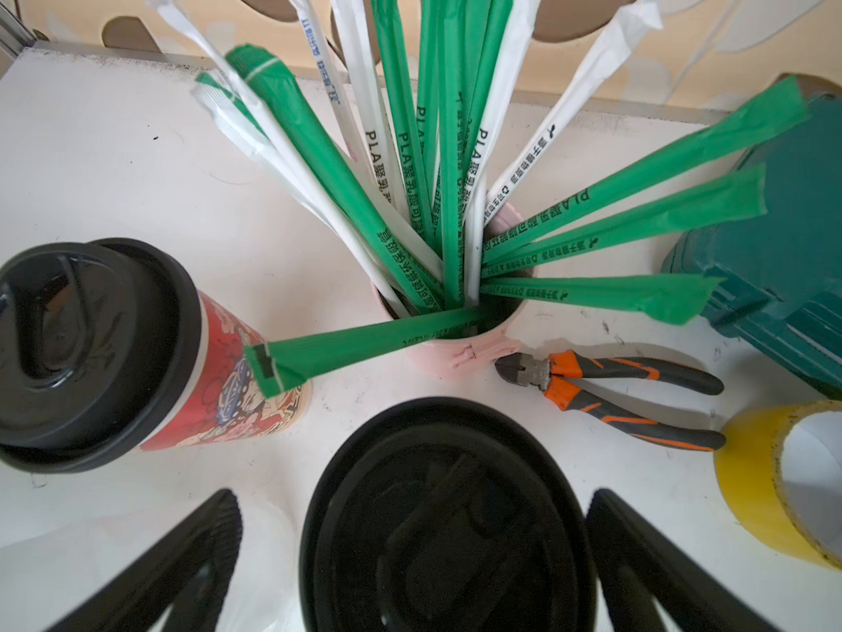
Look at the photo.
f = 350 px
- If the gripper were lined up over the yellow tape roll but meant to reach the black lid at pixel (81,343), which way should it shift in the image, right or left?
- Left.
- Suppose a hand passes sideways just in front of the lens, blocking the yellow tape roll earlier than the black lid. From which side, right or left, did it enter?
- Right.
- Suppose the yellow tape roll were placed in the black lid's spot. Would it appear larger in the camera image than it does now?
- Yes.
